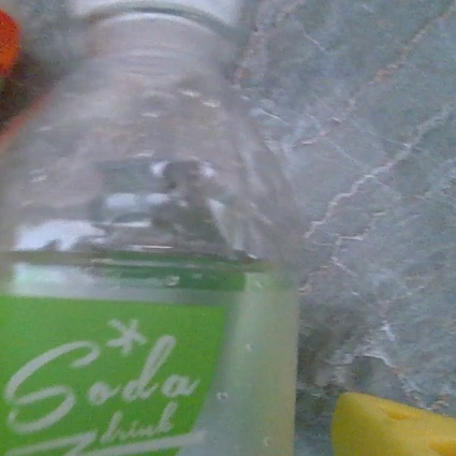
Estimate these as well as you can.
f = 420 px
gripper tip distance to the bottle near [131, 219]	0.05 m.
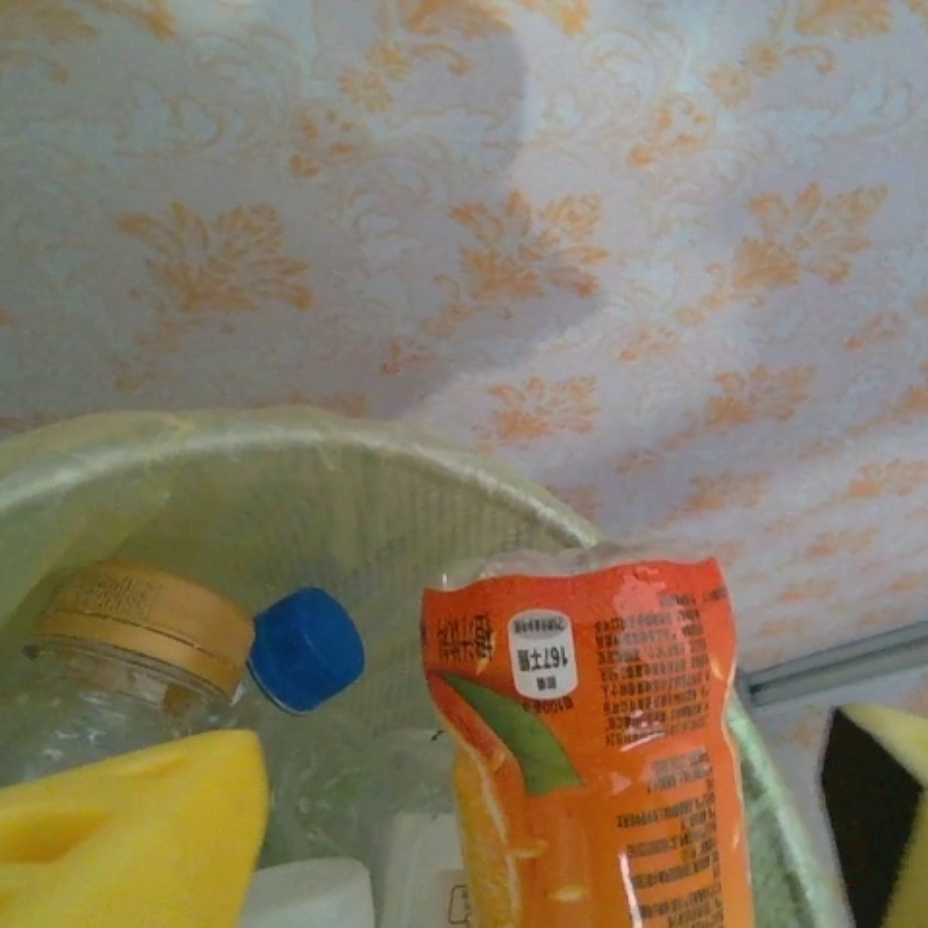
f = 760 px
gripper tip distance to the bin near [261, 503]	0.09 m.
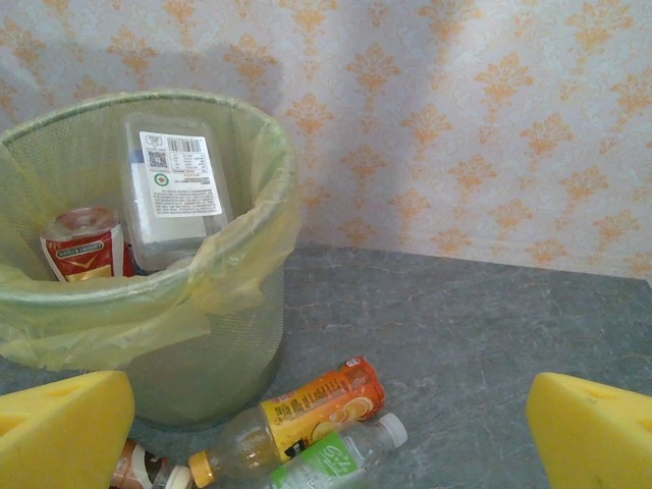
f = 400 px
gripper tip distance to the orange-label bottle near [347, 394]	0.34 m.
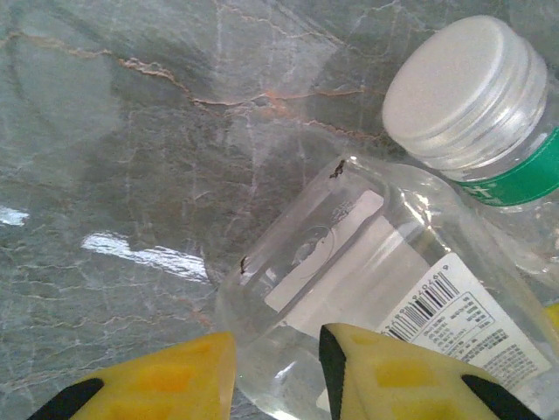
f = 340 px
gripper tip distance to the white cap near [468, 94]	0.08 m.
